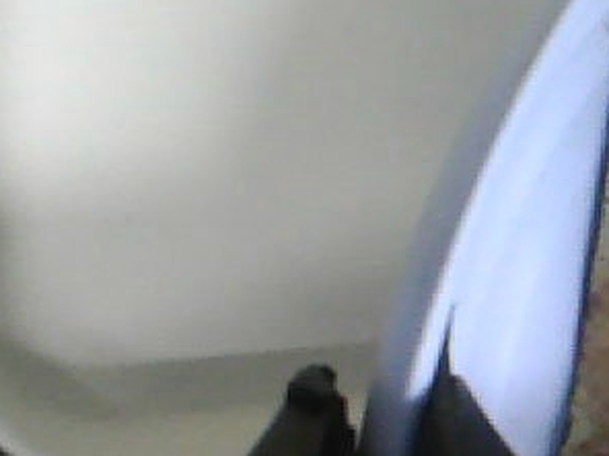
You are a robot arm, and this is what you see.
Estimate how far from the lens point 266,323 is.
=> 0.217 m
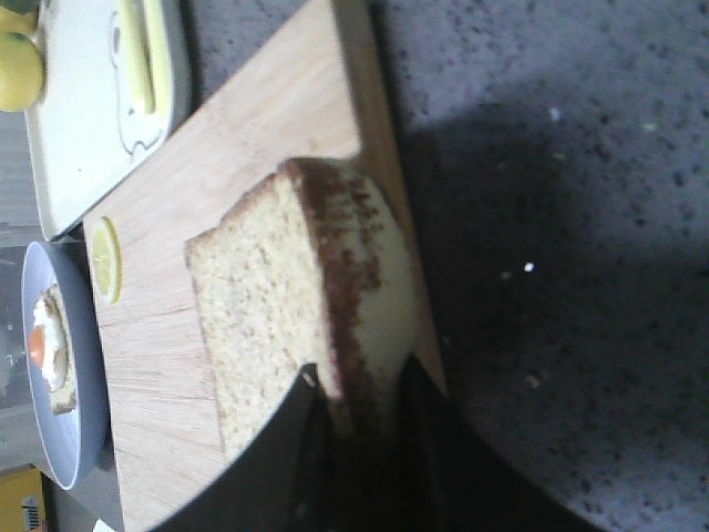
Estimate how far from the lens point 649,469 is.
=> 0.123 m
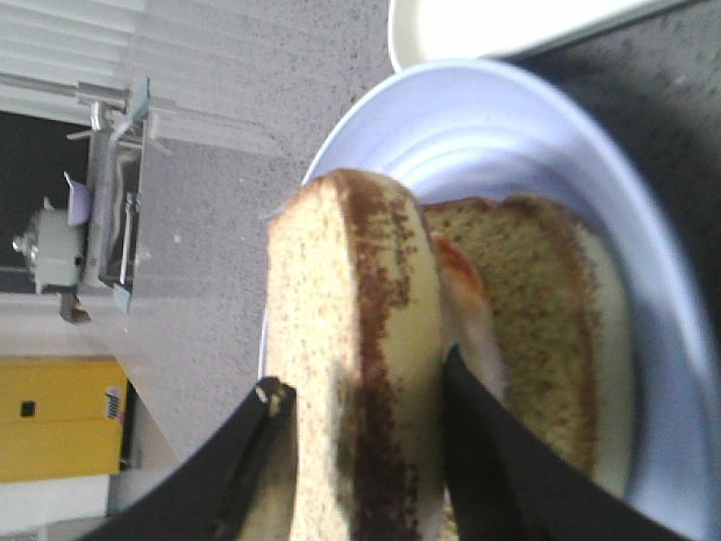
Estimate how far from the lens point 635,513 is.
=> 0.068 m
